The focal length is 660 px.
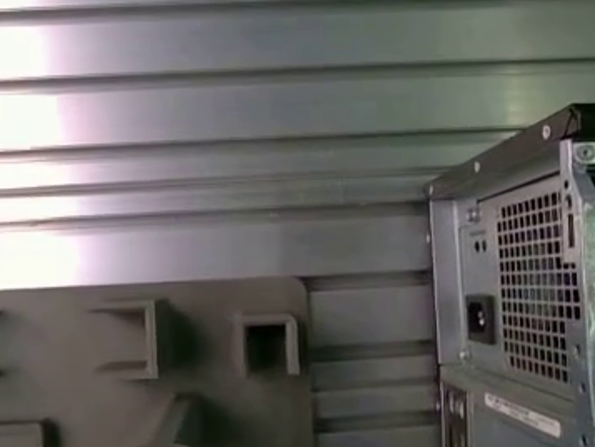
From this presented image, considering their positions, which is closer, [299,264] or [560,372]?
[560,372]

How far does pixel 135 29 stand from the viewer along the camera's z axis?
376 millimetres

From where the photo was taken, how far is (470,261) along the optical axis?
1.156 feet

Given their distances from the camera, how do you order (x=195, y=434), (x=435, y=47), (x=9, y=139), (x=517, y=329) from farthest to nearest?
(x=435, y=47)
(x=9, y=139)
(x=195, y=434)
(x=517, y=329)

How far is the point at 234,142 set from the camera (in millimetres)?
374

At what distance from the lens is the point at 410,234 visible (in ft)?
1.242

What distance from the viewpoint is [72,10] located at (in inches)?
14.75

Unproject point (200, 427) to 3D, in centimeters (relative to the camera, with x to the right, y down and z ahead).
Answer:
(-5.3, 11.1, 35.1)

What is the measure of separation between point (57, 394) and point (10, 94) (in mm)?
169

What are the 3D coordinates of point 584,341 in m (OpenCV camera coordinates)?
(0.090, 0.037, 0.210)

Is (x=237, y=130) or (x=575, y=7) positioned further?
(x=575, y=7)

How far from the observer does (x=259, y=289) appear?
36.2 cm

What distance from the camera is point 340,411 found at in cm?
36.6

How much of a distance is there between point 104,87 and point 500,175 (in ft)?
0.719

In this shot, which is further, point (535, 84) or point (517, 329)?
point (535, 84)

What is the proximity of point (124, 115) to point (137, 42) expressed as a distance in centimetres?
4.3

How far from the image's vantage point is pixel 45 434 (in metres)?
0.336

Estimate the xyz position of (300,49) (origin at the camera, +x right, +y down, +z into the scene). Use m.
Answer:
(0.001, -0.099, 0.384)

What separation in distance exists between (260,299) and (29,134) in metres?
0.158

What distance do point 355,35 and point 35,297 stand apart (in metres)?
0.232

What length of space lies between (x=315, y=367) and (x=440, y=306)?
0.077 metres

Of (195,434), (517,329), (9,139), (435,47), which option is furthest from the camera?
(435,47)

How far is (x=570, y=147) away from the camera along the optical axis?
0.712 ft
